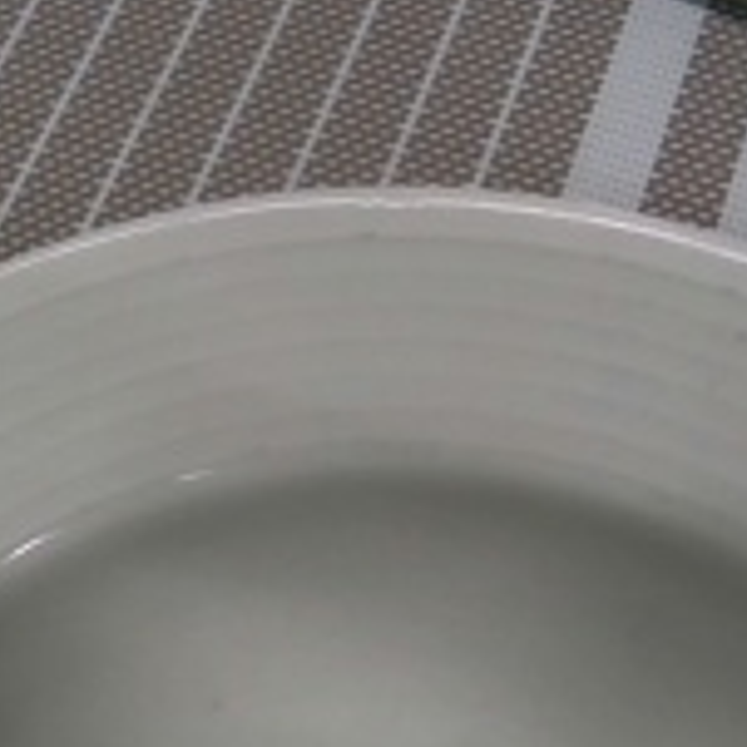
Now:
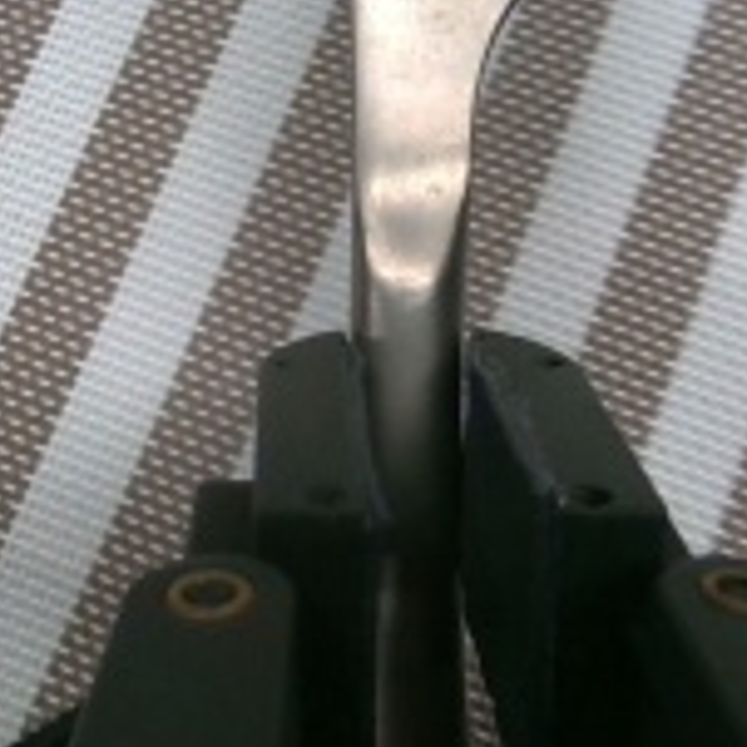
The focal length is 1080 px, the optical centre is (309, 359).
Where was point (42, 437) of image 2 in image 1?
[739, 133]
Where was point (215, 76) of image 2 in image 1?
out of view
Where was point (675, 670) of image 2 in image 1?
on the gripper
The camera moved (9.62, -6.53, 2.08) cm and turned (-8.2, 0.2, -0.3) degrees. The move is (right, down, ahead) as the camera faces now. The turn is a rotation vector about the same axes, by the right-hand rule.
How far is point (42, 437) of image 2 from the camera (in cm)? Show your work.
Match in image 1: (739, 133)
Lens distortion: small
Corrected for the turn = (739, 133) rotated by (8.2, -0.2, 0.3) degrees = (754, -32)
Shift in x = 754 - 42 = 712 px
Pixels from centre = 754 - 309 = 445 px
Depth = (focal length * move right - pixels from centre * move ahead) / shift = (1080 * 9.62 - 445 * 2.08) / 712 = (10389.6 - 925.6) / 712 = 9464 / 712 = 13.3 cm
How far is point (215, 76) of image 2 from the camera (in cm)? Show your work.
Match in image 1: out of view, so can't triangulate
Estimated depth ~ 14.0 cm
